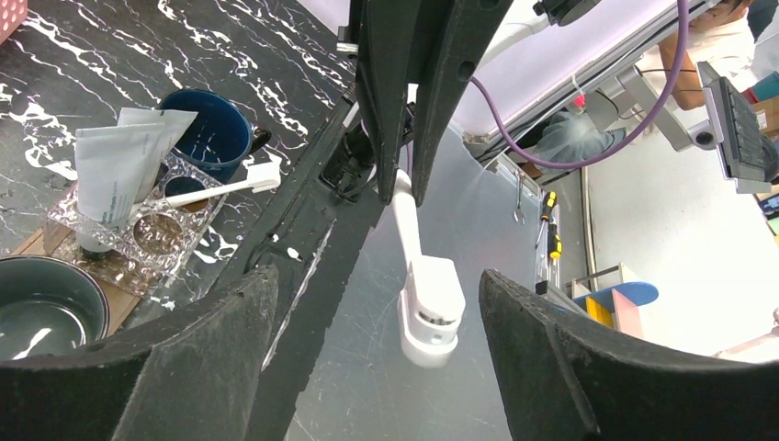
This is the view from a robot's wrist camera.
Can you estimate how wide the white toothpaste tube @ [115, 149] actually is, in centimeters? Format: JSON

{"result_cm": 4.6}

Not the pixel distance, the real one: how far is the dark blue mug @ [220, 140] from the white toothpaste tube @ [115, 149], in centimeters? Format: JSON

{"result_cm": 19.9}

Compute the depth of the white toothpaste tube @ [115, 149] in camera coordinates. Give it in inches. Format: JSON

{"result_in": 9.8}

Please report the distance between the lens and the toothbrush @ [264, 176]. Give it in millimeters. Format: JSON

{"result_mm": 353}

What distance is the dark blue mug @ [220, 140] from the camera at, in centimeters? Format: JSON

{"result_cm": 44.2}

